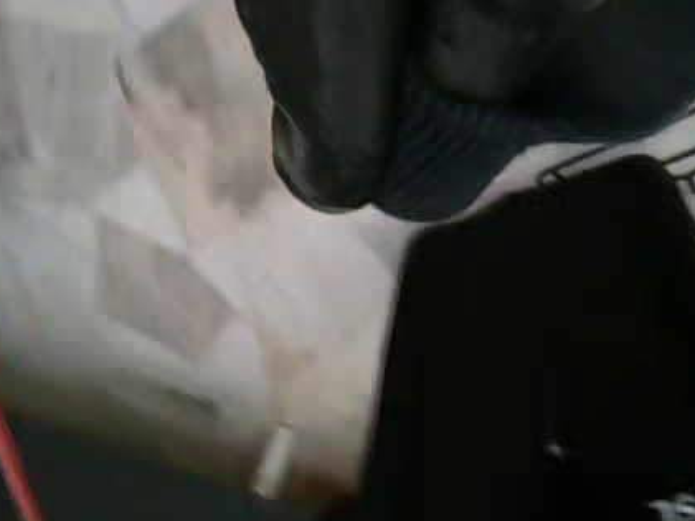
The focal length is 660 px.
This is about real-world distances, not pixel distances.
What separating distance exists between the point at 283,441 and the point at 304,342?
25.6 cm

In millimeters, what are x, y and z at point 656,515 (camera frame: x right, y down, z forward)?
(208, 172, 436)

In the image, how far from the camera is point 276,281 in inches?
42.93

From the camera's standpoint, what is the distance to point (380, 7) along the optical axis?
7.8 cm

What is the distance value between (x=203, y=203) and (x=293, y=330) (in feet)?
0.917

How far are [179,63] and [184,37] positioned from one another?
0.129ft

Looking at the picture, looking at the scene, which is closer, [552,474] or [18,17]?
[552,474]

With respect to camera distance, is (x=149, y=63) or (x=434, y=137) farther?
(x=149, y=63)

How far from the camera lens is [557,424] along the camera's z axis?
53.4 centimetres

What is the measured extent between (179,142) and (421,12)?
0.932 m

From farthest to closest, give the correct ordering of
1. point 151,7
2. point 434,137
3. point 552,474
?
point 151,7, point 552,474, point 434,137

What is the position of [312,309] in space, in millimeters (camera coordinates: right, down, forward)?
(-57, 81, 1114)

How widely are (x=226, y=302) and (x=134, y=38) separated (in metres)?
0.464

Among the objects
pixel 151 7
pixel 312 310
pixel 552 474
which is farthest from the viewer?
pixel 312 310

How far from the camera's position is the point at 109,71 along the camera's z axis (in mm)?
919

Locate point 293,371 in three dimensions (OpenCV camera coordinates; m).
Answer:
(-0.100, 0.206, 1.230)

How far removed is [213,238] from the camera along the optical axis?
41.87 inches

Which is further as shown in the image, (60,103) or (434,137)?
(60,103)

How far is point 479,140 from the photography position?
0.077 metres

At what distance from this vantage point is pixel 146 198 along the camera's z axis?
104.4cm

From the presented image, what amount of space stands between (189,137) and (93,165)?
7.19 inches

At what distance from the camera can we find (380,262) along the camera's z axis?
1016 millimetres

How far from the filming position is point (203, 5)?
2.732 ft
